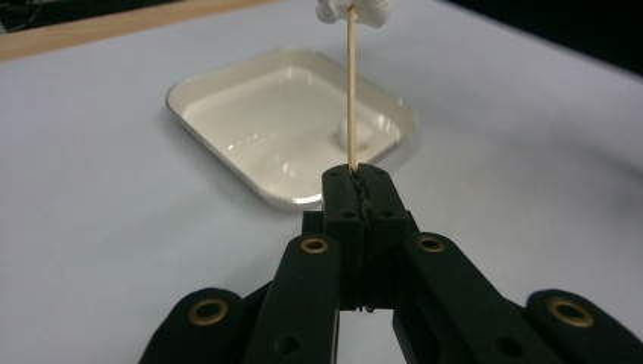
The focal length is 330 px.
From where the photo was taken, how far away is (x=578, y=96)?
0.366 m

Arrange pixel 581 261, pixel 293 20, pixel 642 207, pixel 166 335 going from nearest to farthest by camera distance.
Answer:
pixel 166 335 < pixel 581 261 < pixel 642 207 < pixel 293 20

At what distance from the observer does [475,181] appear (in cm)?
24.7

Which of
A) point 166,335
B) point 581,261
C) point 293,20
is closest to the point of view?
point 166,335

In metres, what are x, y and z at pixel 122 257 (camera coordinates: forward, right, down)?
(0.172, -0.105, 0.039)

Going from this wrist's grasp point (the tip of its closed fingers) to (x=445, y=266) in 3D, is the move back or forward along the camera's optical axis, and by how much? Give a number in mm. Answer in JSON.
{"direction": "back", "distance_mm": 47}

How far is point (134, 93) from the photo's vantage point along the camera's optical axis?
0.265m

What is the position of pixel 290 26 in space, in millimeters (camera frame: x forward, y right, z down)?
(386, -37, -183)

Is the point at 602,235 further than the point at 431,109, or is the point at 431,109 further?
the point at 431,109

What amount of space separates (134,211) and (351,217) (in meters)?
0.160

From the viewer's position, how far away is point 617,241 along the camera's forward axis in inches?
8.86

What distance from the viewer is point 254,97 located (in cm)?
27.9

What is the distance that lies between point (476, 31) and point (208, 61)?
371mm

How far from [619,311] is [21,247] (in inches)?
12.97

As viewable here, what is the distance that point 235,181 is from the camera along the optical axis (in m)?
0.217

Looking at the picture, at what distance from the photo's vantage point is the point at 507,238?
0.214 meters

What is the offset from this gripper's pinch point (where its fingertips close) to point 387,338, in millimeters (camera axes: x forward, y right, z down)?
(48, 23, 70)

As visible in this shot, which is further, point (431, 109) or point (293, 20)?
point (293, 20)

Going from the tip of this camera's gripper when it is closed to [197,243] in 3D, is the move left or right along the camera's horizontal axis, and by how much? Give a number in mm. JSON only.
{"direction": "left", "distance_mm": 78}

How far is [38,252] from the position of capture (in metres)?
0.167

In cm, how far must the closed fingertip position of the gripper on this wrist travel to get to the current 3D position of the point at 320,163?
12.5

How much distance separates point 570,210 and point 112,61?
0.394 metres

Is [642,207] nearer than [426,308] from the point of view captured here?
No

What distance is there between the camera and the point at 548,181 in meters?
0.259

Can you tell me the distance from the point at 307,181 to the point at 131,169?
0.114m

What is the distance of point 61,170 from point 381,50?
32.0 cm

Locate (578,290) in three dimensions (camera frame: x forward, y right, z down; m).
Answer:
(0.195, 0.154, 0.065)
